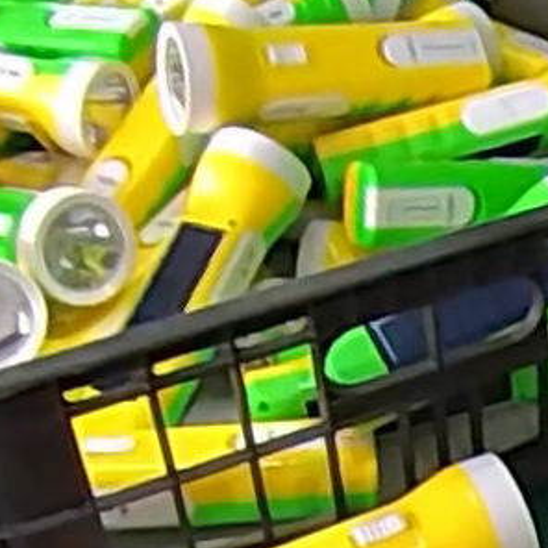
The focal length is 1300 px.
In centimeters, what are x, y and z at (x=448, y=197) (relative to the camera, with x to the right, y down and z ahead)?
(8.6, -3.8, 64.1)

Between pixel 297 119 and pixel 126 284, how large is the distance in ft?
0.40

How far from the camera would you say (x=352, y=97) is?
668 millimetres

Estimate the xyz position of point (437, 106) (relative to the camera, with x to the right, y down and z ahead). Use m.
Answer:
(0.085, -0.087, 0.676)

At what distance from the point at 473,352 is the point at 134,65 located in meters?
0.28

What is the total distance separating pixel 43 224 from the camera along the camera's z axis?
593 millimetres

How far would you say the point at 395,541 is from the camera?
0.50 m

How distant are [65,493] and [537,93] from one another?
335mm

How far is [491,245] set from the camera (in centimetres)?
49.7

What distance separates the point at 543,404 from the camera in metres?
0.60

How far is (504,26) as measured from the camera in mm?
788

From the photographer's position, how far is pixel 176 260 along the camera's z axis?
24.88 inches

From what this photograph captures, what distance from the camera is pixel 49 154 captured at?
761 millimetres

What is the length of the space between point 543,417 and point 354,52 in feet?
0.69

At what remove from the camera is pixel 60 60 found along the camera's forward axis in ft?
2.32

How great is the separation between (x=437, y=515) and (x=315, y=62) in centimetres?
25.7

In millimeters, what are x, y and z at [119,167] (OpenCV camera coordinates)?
(-79, -54, 689)
